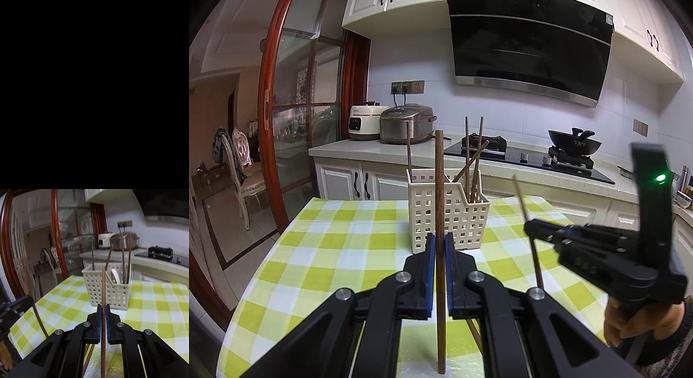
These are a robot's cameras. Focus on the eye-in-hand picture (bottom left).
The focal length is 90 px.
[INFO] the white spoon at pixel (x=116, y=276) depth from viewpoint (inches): 12
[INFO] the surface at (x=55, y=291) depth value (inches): 20
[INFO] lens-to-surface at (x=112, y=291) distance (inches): 11
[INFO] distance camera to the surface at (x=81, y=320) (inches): 11
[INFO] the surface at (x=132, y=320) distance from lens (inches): 10
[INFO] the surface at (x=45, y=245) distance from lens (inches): 173
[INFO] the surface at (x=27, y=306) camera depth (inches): 4
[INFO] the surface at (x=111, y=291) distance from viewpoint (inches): 11
